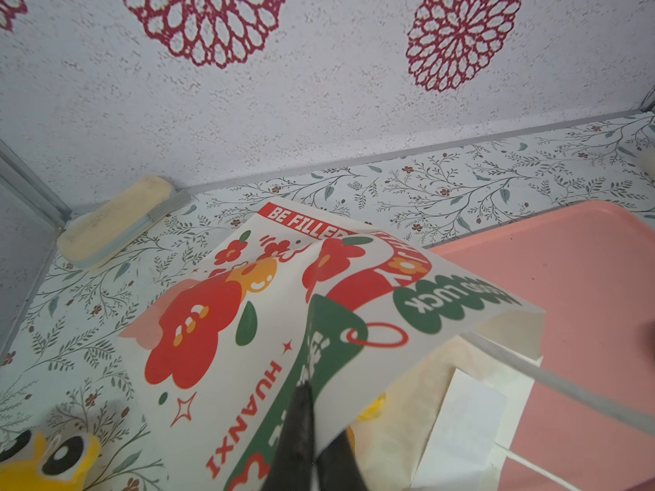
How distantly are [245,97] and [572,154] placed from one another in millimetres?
569

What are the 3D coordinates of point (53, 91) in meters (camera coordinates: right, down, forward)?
(-0.389, -0.205, 0.366)

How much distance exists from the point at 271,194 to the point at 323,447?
17.50 inches

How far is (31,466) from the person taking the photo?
0.725ft

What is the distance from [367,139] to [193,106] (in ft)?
1.015

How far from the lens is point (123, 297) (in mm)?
374

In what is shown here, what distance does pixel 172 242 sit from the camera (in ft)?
1.401

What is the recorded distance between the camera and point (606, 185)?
0.464m

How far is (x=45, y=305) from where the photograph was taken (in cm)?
36.8

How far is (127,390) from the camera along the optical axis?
1.008ft

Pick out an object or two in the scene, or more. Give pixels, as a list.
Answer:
- paper bag (266, 314)

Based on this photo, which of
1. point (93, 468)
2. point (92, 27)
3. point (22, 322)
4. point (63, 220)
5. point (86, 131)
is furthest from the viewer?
point (63, 220)

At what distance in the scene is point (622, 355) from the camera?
315 millimetres

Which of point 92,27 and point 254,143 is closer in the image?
point 92,27

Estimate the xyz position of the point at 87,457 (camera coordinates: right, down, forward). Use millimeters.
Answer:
(-214, 178, 236)

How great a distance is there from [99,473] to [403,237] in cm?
43.5

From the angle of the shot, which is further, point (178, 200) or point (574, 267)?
point (178, 200)

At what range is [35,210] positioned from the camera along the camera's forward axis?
0.458 metres
